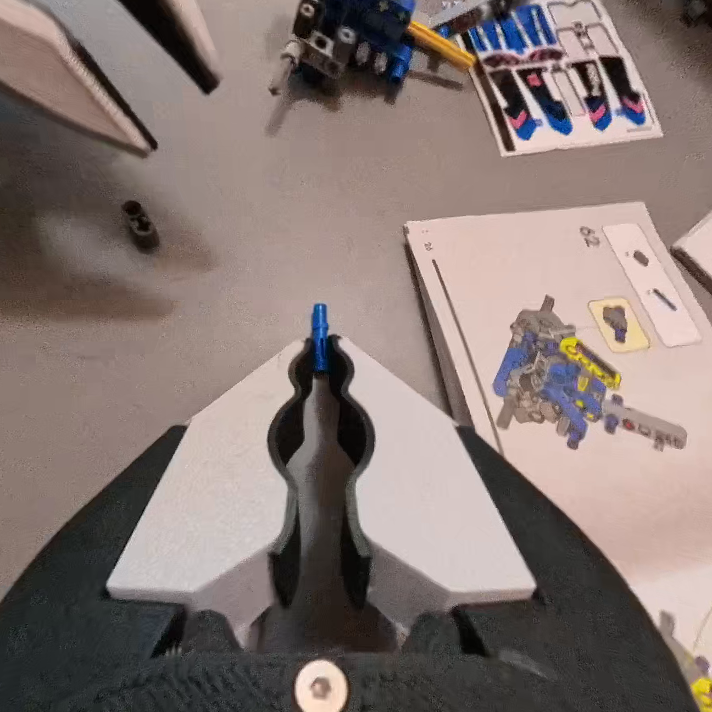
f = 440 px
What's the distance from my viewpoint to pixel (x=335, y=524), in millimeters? 138 millimeters.
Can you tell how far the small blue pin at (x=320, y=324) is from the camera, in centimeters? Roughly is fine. 15 centimeters.
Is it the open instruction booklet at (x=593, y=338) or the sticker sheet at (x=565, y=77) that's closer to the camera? The open instruction booklet.
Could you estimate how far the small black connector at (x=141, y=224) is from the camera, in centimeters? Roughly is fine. 15 centimeters.
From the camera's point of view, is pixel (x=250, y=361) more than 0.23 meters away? No.
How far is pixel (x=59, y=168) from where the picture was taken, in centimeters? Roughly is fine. 16 centimeters.
